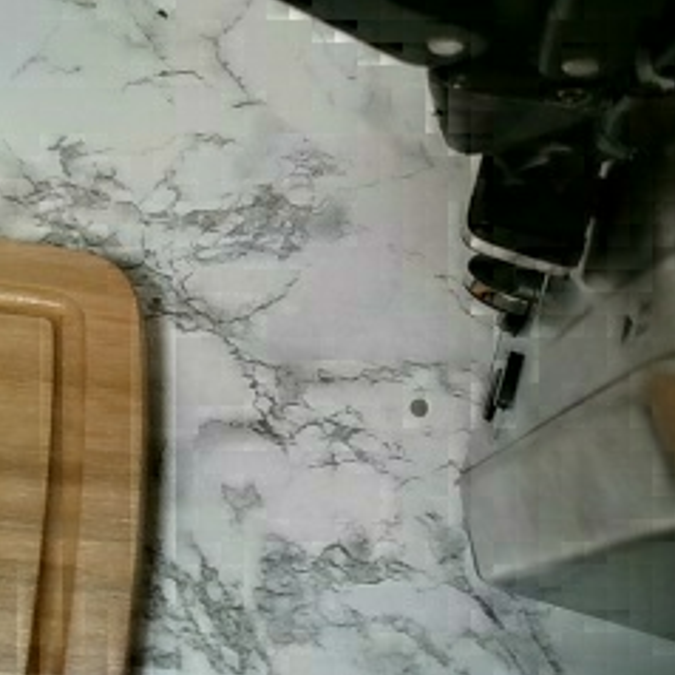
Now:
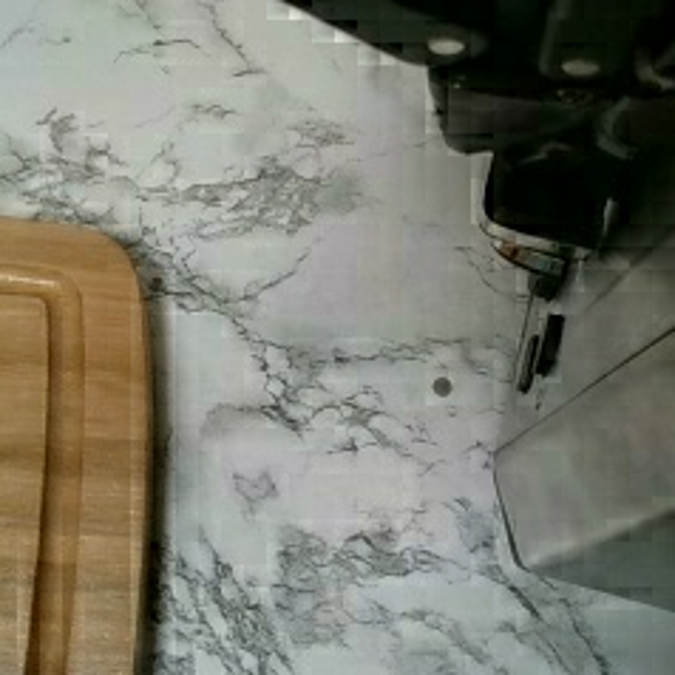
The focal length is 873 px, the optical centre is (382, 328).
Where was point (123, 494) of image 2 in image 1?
[119, 503]
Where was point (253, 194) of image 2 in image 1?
[249, 220]
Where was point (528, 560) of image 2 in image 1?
[487, 575]
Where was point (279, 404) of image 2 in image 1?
[266, 419]
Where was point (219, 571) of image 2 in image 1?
[206, 574]
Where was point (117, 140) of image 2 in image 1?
[123, 166]
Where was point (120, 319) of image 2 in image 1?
[120, 340]
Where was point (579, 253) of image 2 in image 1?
[540, 295]
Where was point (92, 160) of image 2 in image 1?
[98, 185]
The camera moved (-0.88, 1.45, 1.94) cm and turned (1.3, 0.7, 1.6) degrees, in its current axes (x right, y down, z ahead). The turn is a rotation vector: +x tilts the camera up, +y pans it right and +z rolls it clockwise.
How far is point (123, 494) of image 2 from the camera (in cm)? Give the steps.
Same point in image 1: (119, 503)
Lens distortion: small
With the camera's turn undone = (119, 503) rotated by (-1.3, -0.7, -1.6) degrees = (111, 532)
Shift in y = 532 - 494 = 38 px
Pixels from centre = 532 - 328 = 204 px
Depth = (focal length * move down - pixels from centre * move ahead) / shift = (873 * 1.45 - 204 * 1.94) / 38 = (1265.85 - 395.76) / 38 = 870.09 / 38 = 22.9 cm
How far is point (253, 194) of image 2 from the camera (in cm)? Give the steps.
Same point in image 1: (249, 220)
Lens distortion: small
With the camera's turn undone = (249, 220) rotated by (-1.3, -0.7, -1.6) degrees = (236, 244)
Shift in y = 244 - 194 = 50 px
Pixels from centre = 244 - 328 = -84 px
Depth = (focal length * move down - pixels from centre * move ahead) / shift = (873 * 1.45 - (-84) * 1.94) / 50 = (1265.85 - (-162.96)) / 50 = 1428.81 / 50 = 28.6 cm
